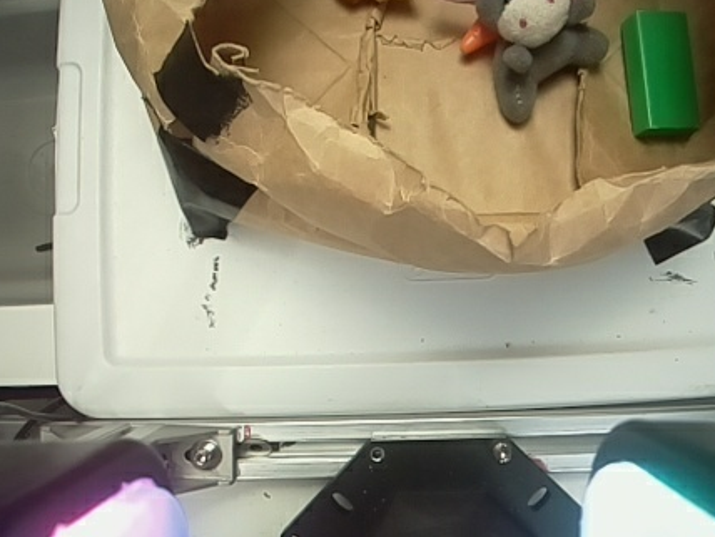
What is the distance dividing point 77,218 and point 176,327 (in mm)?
78

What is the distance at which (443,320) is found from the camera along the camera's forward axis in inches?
10.80

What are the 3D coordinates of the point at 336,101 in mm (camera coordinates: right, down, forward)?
(-11, -85, 282)

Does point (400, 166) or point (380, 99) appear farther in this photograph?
point (380, 99)

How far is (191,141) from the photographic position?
0.183 meters

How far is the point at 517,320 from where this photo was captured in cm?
27.3

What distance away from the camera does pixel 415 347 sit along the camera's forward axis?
274 mm

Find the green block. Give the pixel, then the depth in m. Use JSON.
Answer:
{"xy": [659, 74], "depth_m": 0.262}

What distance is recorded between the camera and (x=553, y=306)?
27.2 centimetres

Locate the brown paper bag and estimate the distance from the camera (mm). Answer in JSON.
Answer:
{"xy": [360, 179], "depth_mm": 160}

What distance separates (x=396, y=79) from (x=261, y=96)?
0.459 ft

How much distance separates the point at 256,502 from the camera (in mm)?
278

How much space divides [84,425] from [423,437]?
177mm

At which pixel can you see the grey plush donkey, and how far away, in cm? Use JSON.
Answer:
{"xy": [530, 20], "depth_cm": 23.5}

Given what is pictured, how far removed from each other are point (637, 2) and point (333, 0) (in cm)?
15.8

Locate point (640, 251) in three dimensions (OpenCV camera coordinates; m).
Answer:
(0.143, -0.009, 0.273)

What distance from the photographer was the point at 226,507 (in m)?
0.280

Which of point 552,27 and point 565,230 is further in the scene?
point 552,27

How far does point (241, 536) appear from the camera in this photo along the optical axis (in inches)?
10.94

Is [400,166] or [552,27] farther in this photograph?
[552,27]

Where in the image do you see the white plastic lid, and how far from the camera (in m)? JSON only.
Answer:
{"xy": [441, 330], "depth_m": 0.274}
